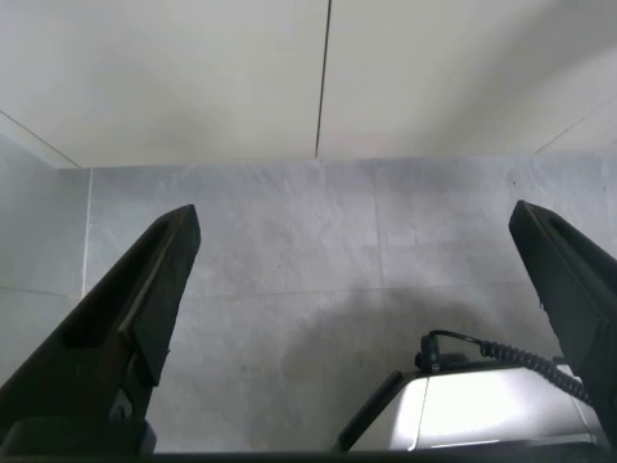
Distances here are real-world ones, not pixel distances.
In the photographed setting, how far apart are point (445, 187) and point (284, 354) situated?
0.453 meters

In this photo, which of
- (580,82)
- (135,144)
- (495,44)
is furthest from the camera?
(135,144)

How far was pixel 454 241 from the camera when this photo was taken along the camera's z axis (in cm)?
81.4

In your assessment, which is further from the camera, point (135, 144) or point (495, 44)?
point (135, 144)

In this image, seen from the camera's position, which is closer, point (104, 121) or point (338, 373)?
point (104, 121)

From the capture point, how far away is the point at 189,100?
50.2 centimetres

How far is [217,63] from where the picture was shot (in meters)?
0.438

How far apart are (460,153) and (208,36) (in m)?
0.494

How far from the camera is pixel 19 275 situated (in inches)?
23.52

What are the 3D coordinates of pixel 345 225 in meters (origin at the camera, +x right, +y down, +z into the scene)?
(0.070, -0.012, 0.813)

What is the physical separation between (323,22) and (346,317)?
0.531 m

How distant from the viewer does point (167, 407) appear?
741 mm

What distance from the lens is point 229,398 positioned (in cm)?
74.9

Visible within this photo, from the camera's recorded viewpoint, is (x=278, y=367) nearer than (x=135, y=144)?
No

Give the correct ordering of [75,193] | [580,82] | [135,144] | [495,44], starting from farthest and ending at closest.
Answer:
[75,193] > [135,144] > [580,82] > [495,44]

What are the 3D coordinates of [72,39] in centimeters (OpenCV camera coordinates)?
(-21.6, -17.6, 39.0)

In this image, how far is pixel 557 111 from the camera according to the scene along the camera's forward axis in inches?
23.24

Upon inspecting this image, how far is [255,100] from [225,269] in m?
0.372

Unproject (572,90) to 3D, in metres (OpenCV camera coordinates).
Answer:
(0.349, -0.187, 0.538)

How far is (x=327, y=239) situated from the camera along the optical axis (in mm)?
807

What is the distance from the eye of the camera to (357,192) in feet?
2.706

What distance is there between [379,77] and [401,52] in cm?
4.7

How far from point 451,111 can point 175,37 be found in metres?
0.369
